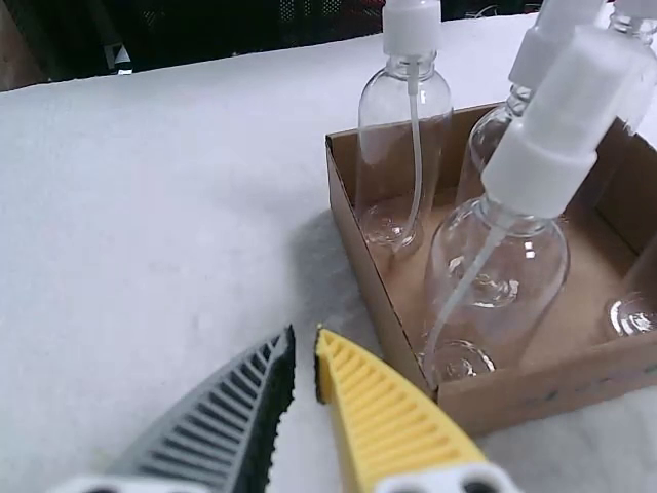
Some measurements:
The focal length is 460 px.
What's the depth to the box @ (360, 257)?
9.4 in
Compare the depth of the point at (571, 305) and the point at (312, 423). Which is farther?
the point at (571, 305)
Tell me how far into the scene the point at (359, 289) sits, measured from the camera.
10.3 in
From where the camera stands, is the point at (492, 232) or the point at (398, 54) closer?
the point at (492, 232)
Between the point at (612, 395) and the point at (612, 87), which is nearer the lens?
the point at (612, 87)
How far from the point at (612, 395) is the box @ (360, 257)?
5.3 in
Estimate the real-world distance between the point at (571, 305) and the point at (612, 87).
7.2 in
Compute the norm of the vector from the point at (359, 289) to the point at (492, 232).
4.9 in
